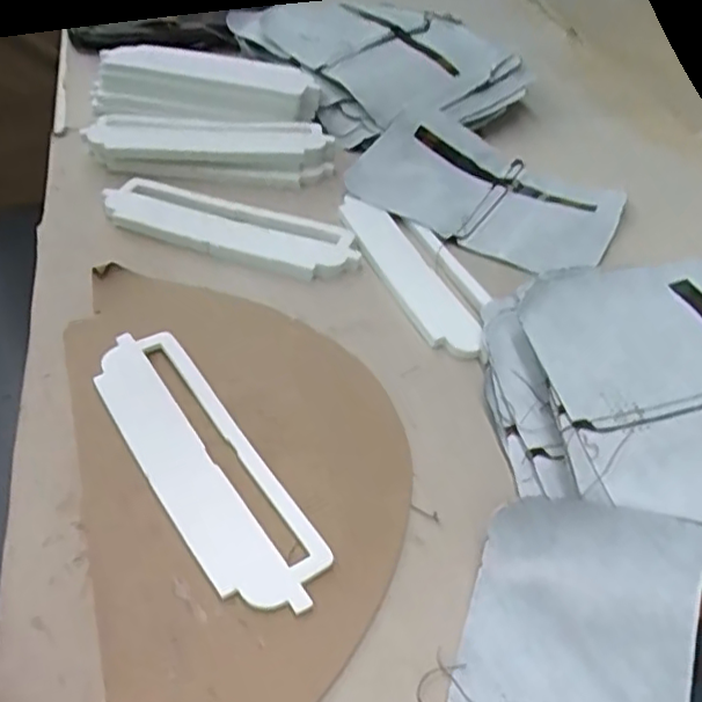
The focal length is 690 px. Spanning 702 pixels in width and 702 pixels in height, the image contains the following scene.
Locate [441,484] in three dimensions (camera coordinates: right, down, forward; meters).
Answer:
(0.045, 0.067, 0.344)

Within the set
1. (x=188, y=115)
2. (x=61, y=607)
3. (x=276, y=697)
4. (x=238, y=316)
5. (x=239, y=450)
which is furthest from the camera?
(x=188, y=115)

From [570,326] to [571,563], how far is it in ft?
0.441

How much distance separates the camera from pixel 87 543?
12.58 inches

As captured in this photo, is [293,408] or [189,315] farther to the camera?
[189,315]

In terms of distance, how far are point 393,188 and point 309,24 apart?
0.193 meters

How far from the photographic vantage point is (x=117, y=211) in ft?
1.607

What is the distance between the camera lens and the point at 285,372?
40.1 centimetres

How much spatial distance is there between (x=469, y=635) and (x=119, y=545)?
16.5cm

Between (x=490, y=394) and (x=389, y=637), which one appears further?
(x=490, y=394)

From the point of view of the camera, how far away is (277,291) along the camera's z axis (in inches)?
17.98

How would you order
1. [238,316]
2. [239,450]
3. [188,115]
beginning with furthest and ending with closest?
[188,115] → [238,316] → [239,450]

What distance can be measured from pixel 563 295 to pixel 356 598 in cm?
20.2

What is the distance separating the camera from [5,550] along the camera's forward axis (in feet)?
1.038

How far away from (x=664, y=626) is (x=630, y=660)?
0.019 metres

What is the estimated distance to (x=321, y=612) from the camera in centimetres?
29.7

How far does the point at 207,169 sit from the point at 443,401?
252mm

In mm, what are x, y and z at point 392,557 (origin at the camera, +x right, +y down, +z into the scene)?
(19, 96, 322)

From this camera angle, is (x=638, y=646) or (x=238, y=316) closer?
(x=638, y=646)

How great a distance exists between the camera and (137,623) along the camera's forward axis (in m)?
0.292

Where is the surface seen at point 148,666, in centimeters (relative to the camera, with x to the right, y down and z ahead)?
(-8.1, 12.6, 27.6)

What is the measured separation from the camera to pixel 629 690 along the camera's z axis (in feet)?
0.888

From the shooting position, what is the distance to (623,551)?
0.943 feet
